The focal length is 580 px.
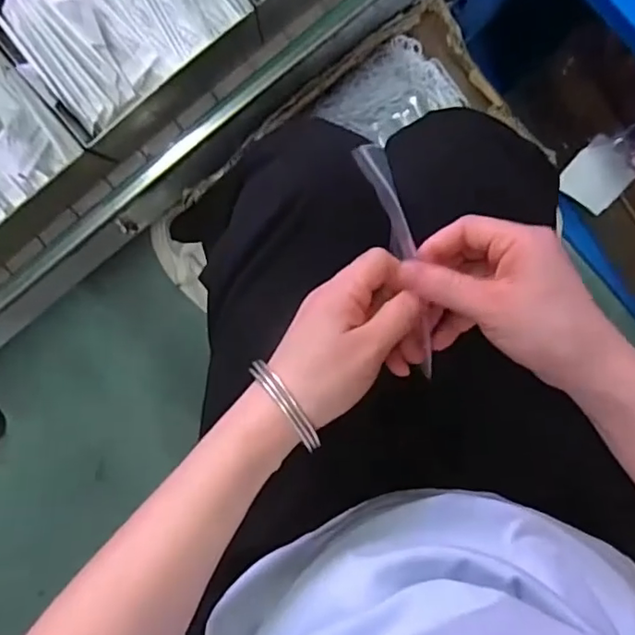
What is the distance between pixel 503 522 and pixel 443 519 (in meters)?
0.037

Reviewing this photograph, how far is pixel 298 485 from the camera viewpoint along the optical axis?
1.347ft

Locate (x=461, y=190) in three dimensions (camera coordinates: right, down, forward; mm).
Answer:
(109, -96, 436)

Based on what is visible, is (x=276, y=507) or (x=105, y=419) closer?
(x=276, y=507)

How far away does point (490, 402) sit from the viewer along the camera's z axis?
43.2 centimetres

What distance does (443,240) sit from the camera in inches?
13.49

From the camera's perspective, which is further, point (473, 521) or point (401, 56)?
point (401, 56)

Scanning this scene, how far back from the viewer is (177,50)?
1.370 feet

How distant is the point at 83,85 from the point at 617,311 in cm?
74.4

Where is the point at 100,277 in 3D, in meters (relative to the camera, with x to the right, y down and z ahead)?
(-0.295, -0.055, 0.786)

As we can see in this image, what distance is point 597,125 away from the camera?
2.033 ft

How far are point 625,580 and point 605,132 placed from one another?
0.452 m

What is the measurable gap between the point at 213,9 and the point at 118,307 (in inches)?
18.49

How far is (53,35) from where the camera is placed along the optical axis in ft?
1.318

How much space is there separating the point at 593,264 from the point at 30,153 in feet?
2.296

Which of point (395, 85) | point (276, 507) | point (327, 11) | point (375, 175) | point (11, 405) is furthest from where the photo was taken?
point (11, 405)

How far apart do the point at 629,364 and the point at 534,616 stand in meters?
0.134

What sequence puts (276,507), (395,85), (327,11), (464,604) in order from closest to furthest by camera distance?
(464,604)
(276,507)
(327,11)
(395,85)

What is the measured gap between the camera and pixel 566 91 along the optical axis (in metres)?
0.639

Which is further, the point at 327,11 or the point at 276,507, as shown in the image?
the point at 327,11

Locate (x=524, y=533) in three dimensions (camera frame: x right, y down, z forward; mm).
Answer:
(128, 133, 357)

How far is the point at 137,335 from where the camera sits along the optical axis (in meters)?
0.818

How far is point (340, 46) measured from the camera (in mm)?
554
